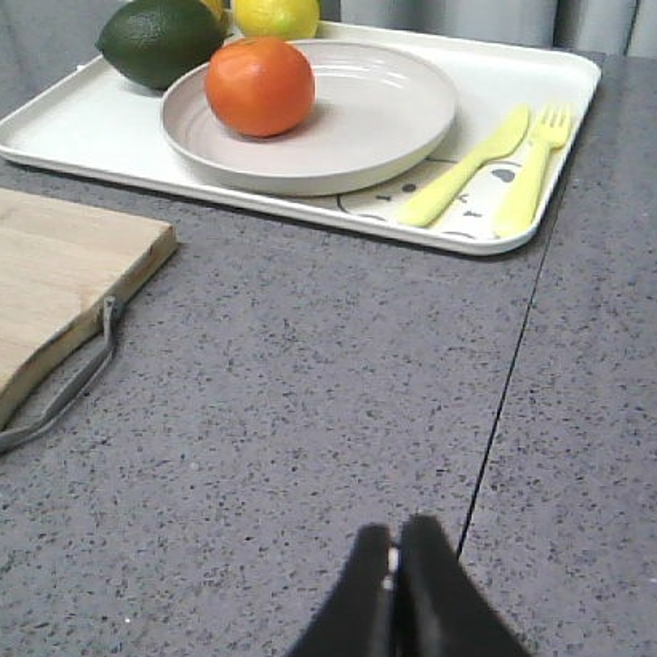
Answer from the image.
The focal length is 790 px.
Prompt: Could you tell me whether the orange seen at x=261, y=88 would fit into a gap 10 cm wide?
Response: yes

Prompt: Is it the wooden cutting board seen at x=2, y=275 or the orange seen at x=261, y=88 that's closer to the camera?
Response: the wooden cutting board

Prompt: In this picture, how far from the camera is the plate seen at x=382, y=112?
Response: 57.1 cm

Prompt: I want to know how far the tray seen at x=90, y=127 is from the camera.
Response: 56.3 cm

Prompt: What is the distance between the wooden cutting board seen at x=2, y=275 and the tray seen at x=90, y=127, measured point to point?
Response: 19.0 cm

